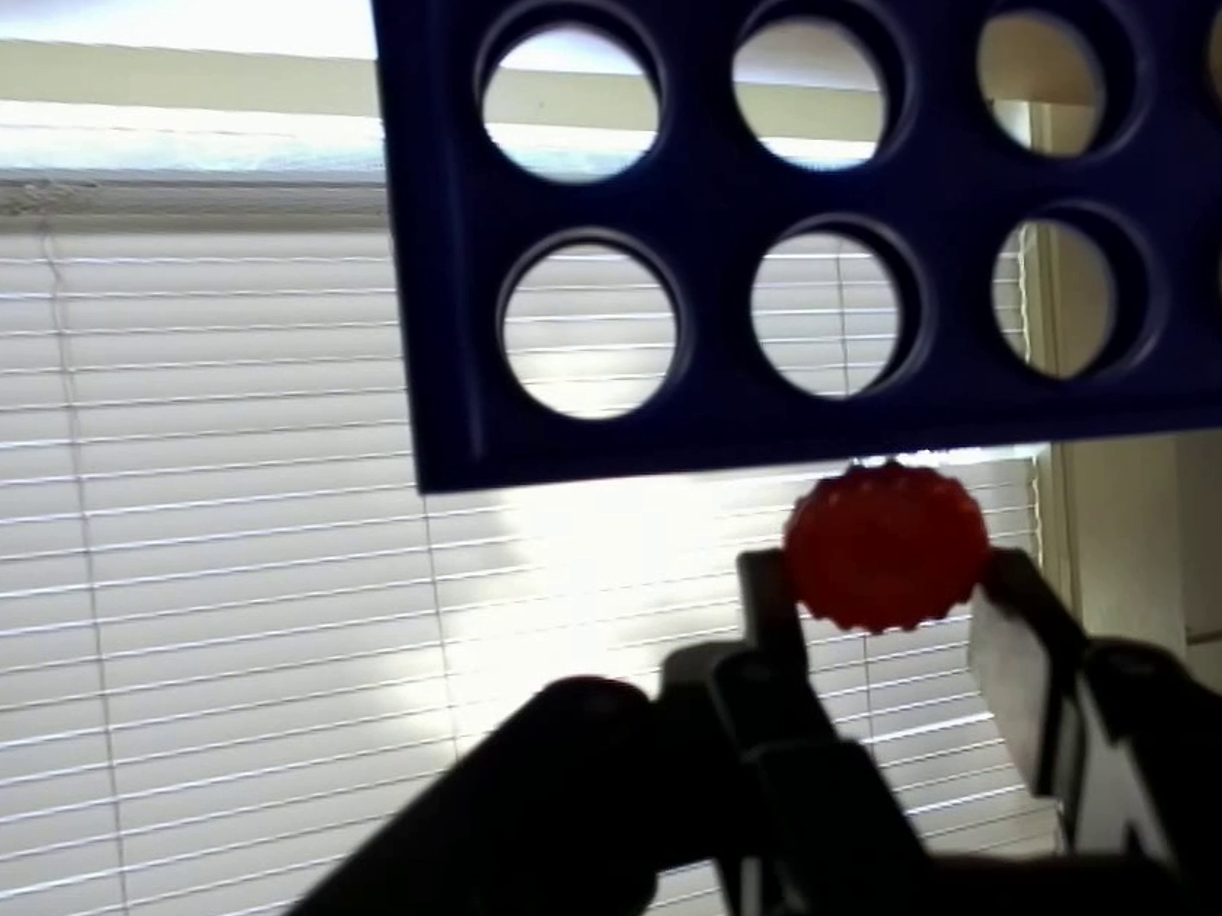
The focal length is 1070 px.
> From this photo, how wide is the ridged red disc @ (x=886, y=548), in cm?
In reality, the ridged red disc @ (x=886, y=548) is 3.0 cm wide.
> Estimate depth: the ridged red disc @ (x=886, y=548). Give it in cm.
The ridged red disc @ (x=886, y=548) sits 15.5 cm from the camera.
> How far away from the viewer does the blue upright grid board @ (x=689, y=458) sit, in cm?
The depth of the blue upright grid board @ (x=689, y=458) is 15.4 cm.
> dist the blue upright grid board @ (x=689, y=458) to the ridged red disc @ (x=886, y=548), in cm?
A string stretched from the blue upright grid board @ (x=689, y=458) to the ridged red disc @ (x=886, y=548) would measure 3.1 cm.
